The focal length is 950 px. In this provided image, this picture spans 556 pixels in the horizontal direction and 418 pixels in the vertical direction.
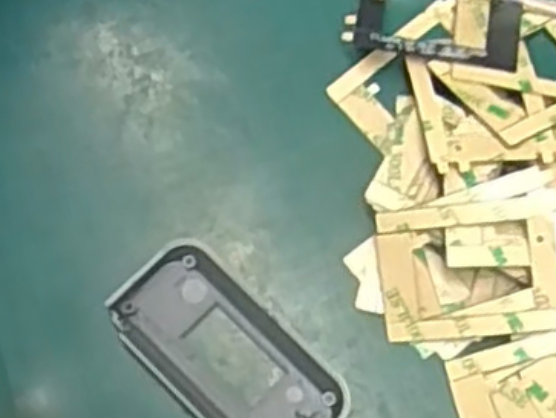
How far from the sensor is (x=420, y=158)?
11.47 inches

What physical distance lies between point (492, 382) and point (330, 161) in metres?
0.086

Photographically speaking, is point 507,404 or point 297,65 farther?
point 297,65

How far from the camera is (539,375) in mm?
278

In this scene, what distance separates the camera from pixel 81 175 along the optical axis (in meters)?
0.307

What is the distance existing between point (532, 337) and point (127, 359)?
0.400ft

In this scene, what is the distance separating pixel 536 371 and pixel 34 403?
0.499 feet

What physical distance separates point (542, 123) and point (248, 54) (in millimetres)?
97

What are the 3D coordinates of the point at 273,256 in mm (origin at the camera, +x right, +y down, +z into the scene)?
(-1, 15, 298)

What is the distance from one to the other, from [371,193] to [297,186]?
2.6 cm

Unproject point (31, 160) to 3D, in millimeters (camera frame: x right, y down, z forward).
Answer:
(-79, -16, 308)

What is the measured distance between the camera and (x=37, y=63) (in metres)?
0.322

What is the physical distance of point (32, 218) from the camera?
11.92 inches

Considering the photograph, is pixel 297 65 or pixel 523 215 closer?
pixel 523 215

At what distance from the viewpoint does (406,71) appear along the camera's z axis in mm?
309

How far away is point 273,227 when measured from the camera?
0.301 m

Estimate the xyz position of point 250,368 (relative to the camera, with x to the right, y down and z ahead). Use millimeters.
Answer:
(-8, 49, 289)

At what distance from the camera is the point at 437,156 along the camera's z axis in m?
0.284

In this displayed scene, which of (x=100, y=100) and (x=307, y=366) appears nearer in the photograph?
(x=307, y=366)

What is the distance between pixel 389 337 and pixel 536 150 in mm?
71

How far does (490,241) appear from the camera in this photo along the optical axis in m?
0.281
